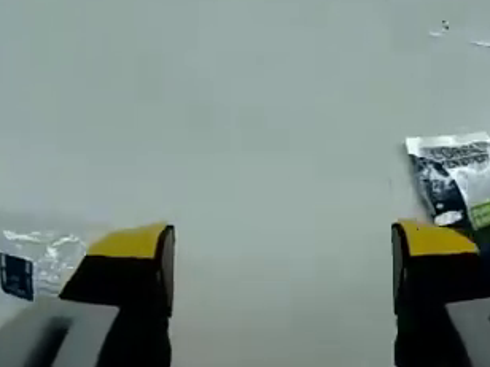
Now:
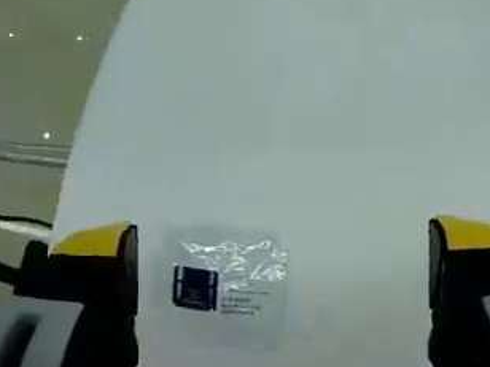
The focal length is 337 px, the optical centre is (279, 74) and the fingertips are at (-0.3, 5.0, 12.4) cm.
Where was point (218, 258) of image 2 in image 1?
[32, 247]
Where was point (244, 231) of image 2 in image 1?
[70, 222]
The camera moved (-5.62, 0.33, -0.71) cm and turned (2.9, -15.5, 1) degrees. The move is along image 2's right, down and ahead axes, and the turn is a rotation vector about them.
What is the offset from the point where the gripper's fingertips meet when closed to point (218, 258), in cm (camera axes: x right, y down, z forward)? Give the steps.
In image 1: (32, 247)
Lens distortion: too large to triangulate
Depth by eye ≈ 15.1 cm
Right of the camera ≈ -3.1 cm
Down from the camera ≈ 9.4 cm
Offset = (right, down, depth) - fingertips = (-3.1, 9.4, 15.1) - (-0.3, 5.0, 12.4) = (-2.8, 4.4, 2.7) cm
Between the fingers? no
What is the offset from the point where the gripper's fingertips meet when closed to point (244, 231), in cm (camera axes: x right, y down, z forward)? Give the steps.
In image 1: (70, 222)
Lens distortion: too large to triangulate
Depth by eye ≈ 16.3 cm
Right of the camera ≈ -1.8 cm
Down from the camera ≈ 8.3 cm
Offset = (right, down, depth) - fingertips = (-1.8, 8.3, 16.3) - (-0.3, 5.0, 12.4) = (-1.5, 3.3, 3.9) cm
Between the fingers? no
